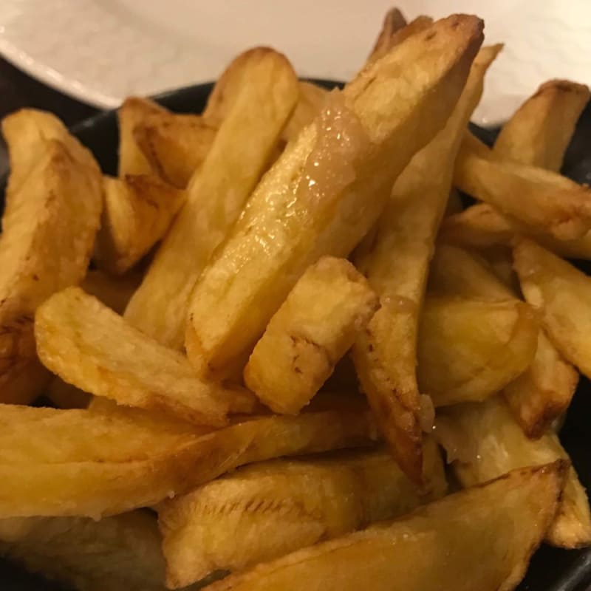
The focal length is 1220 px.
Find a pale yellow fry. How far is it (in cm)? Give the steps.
Location: (409, 276)
Edge pixels: (394, 456), (483, 49)
Size in pixels = sqrt((483 - 394)^2 + (456 - 49)^2) = 417 px
True size ≈ 8.5 cm
Depth = focal length * true size / size in pixels = 1220 * 8.5 / 417 = 24.9 cm
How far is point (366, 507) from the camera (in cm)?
23.8
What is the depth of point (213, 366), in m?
0.230
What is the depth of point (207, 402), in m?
0.229
